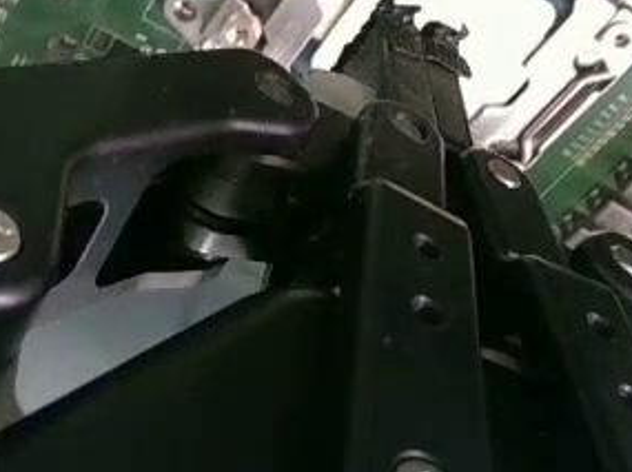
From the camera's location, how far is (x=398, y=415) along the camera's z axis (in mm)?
71

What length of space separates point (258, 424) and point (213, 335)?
0.010 m

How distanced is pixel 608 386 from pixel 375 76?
68 millimetres

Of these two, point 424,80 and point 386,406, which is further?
point 424,80

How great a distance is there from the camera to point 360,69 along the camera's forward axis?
0.477 feet

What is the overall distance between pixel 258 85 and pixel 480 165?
3.5 centimetres

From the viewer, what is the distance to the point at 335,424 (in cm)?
7.0

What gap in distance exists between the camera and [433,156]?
116 mm

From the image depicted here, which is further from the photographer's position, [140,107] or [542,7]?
[542,7]

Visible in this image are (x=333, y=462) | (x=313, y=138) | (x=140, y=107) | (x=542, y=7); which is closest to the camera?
(x=333, y=462)

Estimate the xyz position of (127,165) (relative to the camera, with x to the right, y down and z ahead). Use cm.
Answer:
(-1.9, -0.7, 9.1)

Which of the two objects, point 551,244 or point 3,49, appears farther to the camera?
point 3,49

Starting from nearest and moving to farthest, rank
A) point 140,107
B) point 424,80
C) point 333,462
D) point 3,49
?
1. point 333,462
2. point 140,107
3. point 424,80
4. point 3,49

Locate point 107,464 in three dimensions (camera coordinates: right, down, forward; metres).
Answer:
(-0.015, 0.016, 0.065)

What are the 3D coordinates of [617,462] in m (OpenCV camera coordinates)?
(0.025, 0.019, 0.076)

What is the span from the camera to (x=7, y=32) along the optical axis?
201mm

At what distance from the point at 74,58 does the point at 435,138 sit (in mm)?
115

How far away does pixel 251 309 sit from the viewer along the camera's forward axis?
0.085 m

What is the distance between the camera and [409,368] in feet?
0.249

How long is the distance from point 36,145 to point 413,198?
0.134 ft

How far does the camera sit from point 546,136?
8.08 inches

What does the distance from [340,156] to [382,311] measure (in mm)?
39

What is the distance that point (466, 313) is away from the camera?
86 millimetres
